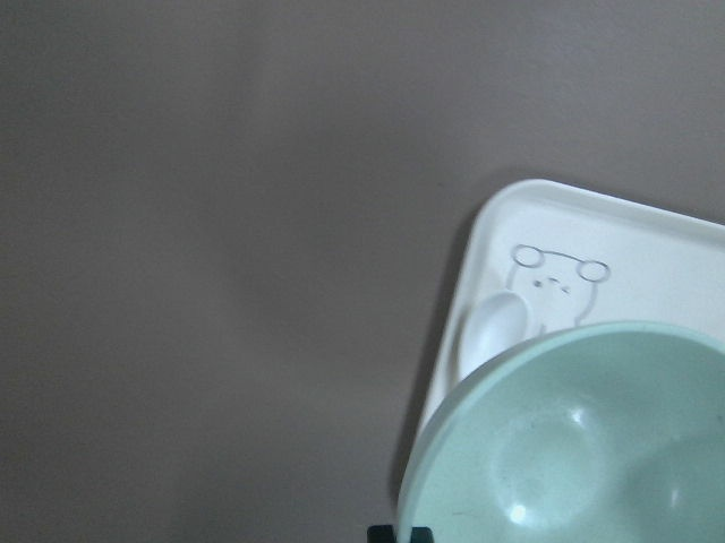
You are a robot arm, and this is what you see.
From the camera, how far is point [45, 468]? 27.0 cm
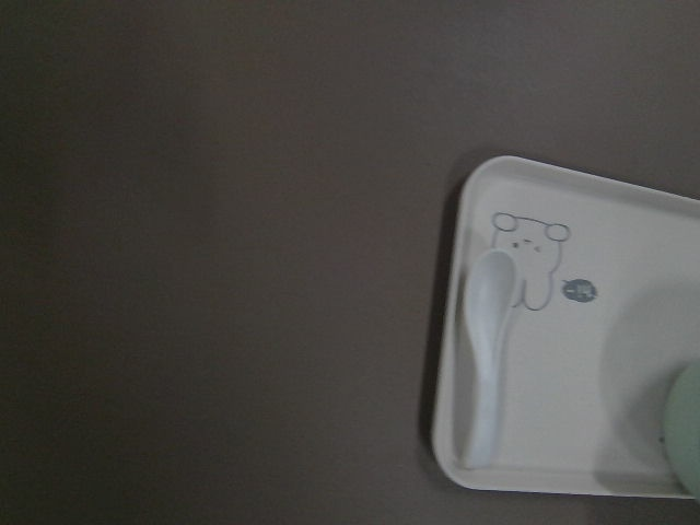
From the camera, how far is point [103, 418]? 29.1 cm
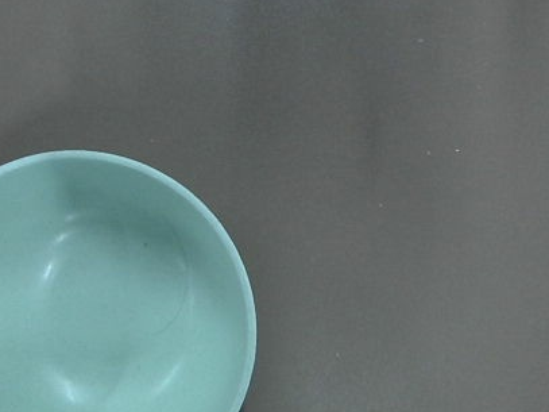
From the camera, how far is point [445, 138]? 28.8 cm
